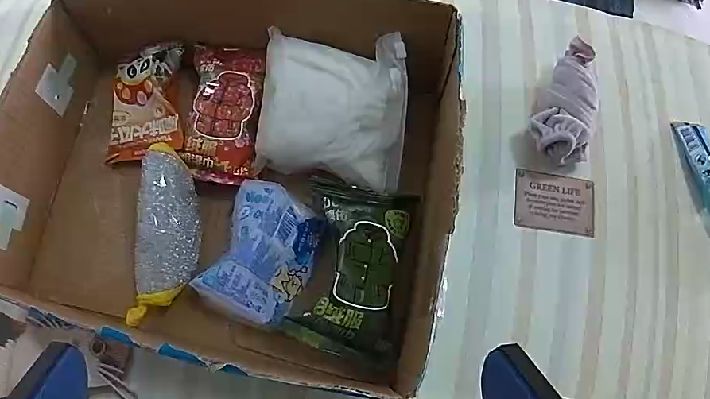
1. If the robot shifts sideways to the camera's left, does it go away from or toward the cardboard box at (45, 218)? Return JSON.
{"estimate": "toward"}
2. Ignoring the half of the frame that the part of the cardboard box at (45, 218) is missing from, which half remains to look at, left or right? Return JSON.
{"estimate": "left"}
